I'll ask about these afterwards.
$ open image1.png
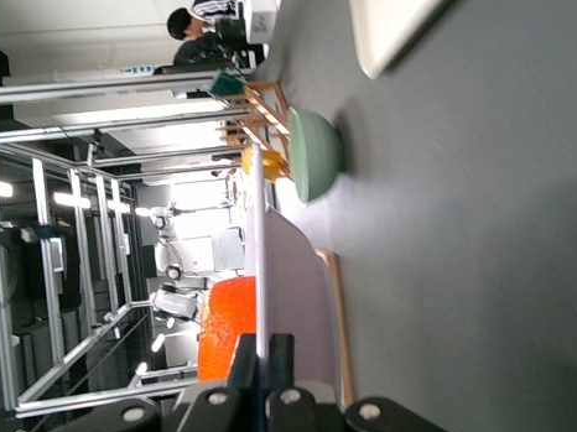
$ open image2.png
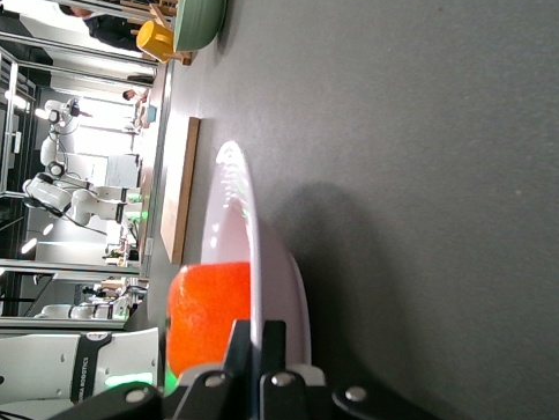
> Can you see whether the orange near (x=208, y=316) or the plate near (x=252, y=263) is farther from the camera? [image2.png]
orange
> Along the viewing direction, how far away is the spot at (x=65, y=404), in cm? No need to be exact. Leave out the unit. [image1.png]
205
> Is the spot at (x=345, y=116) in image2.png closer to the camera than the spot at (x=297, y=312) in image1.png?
no
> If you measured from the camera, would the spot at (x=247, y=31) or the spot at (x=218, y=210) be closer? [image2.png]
spot at (x=218, y=210)
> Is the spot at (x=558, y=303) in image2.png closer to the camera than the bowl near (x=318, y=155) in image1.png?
yes
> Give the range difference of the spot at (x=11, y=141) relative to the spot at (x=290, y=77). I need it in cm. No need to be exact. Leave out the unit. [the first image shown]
105
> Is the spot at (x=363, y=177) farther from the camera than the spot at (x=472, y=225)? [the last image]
yes
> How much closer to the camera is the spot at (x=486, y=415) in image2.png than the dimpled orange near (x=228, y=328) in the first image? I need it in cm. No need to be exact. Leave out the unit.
9
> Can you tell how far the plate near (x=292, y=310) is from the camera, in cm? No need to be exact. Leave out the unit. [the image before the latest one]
17
